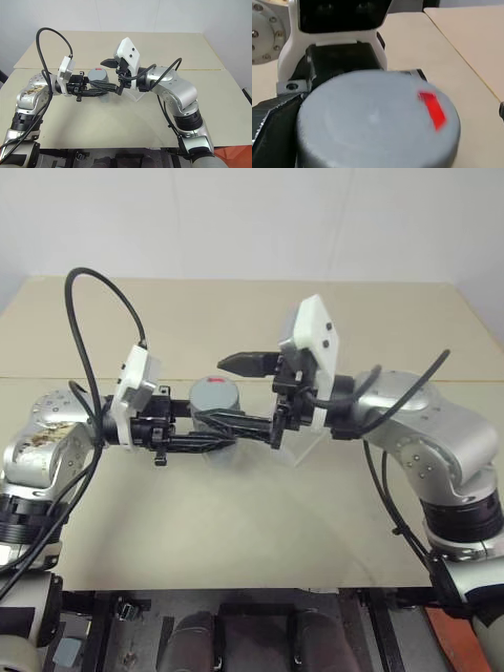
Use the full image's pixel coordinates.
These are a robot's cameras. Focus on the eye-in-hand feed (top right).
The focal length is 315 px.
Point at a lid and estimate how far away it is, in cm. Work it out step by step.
Pixel: (376, 128)
Endpoints: (297, 130), (459, 137)
Span in the image = sqrt((459 - 297)^2 + (137 - 130)^2) = 162 px
Actual span: about 4.4 cm
Distance = focal length * actual span / span in the image = 315 * 4.4 / 162 = 8.6 cm
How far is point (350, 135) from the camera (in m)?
0.083
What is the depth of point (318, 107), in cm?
9.2
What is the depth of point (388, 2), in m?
0.142
